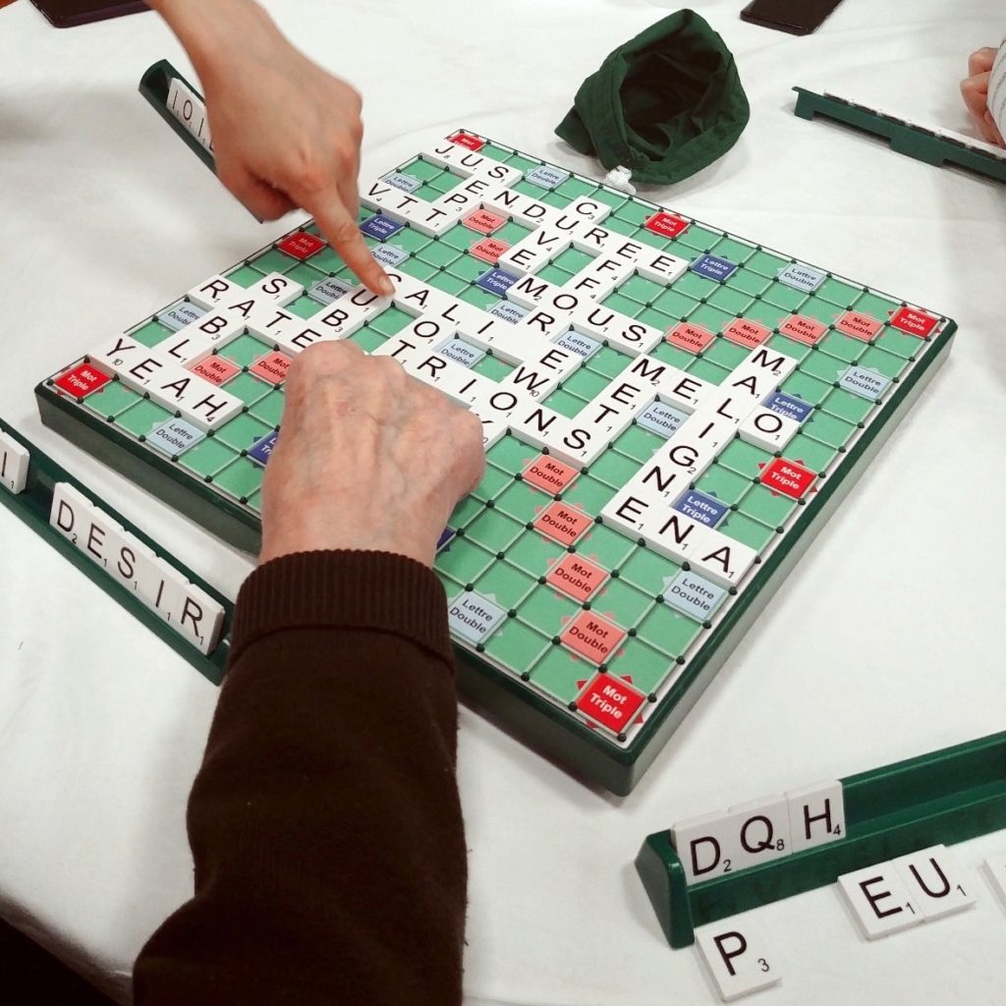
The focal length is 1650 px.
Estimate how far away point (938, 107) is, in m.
1.072
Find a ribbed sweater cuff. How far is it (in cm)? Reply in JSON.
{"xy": [343, 597], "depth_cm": 62.0}
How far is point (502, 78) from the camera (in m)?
1.105
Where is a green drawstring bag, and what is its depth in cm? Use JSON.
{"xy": [660, 102], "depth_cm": 103.1}
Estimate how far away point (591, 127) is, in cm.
99.5
